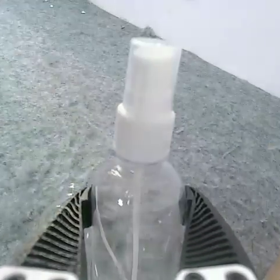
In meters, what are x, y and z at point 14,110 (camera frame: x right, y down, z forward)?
(-0.143, -0.034, 0.307)

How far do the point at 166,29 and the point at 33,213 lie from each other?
0.401 meters

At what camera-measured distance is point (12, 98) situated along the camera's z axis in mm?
320

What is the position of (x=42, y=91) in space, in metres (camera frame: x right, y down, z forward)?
(-0.122, -0.061, 0.335)

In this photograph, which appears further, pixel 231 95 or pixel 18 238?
pixel 231 95

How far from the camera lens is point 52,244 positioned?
8.7 cm

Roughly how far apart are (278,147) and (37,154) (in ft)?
0.935

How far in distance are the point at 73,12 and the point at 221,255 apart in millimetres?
512

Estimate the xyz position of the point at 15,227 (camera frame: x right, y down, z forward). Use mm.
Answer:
(-102, 72, 220)

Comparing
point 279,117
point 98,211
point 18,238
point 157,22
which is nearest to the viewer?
point 98,211

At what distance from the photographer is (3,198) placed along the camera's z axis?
23.7 cm

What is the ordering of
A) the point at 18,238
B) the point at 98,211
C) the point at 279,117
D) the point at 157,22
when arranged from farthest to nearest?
the point at 157,22
the point at 279,117
the point at 18,238
the point at 98,211

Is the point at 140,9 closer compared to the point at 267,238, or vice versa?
the point at 267,238

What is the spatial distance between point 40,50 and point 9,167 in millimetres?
214

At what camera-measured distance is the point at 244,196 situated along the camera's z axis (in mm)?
271

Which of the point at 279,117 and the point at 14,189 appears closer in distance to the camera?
the point at 14,189

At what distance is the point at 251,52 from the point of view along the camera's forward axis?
1.328 feet

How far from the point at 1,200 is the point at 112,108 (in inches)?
6.22

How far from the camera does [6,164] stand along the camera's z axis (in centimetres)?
25.9

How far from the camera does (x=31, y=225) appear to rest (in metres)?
0.222

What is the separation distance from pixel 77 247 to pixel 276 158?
0.296m

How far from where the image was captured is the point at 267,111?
1.231 ft

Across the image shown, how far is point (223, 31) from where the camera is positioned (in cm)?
41.7
